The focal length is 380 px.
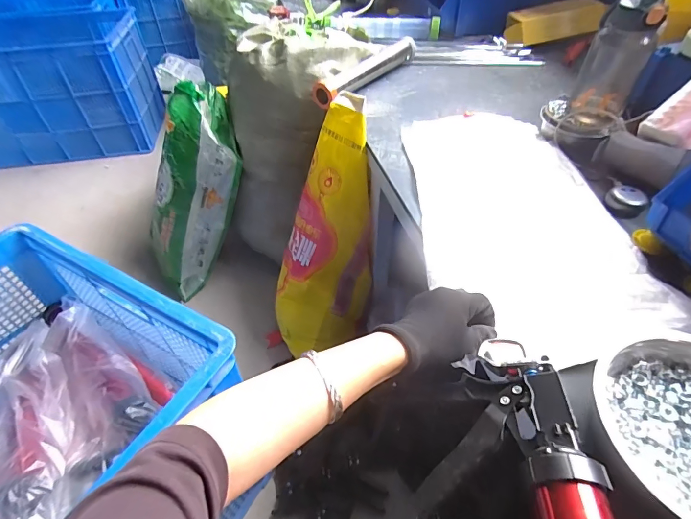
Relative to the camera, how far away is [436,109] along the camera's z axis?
87.0 cm

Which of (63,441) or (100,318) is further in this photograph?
(100,318)

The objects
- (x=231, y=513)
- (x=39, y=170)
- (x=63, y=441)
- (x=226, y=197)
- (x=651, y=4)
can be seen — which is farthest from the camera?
(x=39, y=170)

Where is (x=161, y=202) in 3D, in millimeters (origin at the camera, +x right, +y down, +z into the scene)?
(-539, -167, 1123)

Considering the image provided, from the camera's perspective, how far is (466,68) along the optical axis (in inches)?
40.20

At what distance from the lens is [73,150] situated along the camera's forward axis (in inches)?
68.79

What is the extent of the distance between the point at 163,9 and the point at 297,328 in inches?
86.29

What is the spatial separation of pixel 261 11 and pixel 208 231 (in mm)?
975

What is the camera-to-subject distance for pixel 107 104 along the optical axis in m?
1.642

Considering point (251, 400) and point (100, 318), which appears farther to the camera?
point (100, 318)

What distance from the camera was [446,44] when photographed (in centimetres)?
112.0

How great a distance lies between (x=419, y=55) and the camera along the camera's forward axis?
1081 millimetres

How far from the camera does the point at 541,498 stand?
0.962ft

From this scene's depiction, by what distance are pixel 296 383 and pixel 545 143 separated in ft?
2.136

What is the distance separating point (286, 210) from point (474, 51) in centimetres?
69.1

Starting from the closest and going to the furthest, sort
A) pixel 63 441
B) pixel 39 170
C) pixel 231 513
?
1. pixel 63 441
2. pixel 231 513
3. pixel 39 170

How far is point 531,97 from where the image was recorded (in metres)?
0.890

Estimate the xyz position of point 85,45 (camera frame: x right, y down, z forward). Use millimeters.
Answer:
(-961, -789, 1415)

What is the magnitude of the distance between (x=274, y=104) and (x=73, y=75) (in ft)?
3.682

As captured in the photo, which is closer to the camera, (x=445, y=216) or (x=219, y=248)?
(x=445, y=216)

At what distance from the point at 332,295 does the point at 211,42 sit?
4.375 ft

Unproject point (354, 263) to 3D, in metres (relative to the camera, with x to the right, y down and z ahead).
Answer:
(0.022, 0.009, 0.920)

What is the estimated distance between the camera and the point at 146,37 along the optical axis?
2162mm
